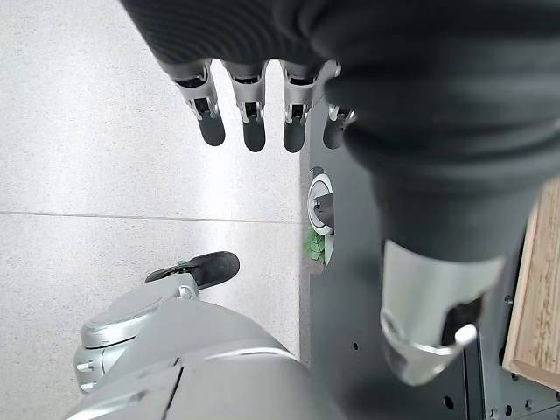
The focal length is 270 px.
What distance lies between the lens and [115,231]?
0.581 meters

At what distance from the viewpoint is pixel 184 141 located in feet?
2.174

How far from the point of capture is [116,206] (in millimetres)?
591

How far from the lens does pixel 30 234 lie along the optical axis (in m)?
0.537

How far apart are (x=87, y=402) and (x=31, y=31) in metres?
0.854

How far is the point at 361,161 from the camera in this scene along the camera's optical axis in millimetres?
65

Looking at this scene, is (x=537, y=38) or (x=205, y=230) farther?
(x=205, y=230)

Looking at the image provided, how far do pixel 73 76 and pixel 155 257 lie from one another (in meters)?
0.448

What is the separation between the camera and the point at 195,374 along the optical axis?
131 millimetres

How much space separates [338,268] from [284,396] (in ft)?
1.377

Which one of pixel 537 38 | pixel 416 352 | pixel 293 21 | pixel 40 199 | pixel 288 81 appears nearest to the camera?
pixel 537 38

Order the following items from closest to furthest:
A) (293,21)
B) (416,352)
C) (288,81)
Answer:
(293,21), (416,352), (288,81)

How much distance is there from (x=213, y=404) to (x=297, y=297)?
1.880ft

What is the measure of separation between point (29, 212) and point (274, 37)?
0.692m

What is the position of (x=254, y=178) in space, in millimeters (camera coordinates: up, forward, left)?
(123, 702, 82)

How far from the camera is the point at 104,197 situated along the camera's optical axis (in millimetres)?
587

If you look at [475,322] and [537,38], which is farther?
[475,322]

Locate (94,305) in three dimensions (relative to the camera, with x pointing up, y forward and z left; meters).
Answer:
(-0.157, 0.542, 0.376)

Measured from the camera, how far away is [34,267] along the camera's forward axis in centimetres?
52.7

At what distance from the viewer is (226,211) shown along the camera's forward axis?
2.168 feet

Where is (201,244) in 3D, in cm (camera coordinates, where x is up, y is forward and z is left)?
(-4.3, 62.9, 19.3)

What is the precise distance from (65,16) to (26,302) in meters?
0.646

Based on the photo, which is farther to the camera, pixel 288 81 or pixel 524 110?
pixel 288 81
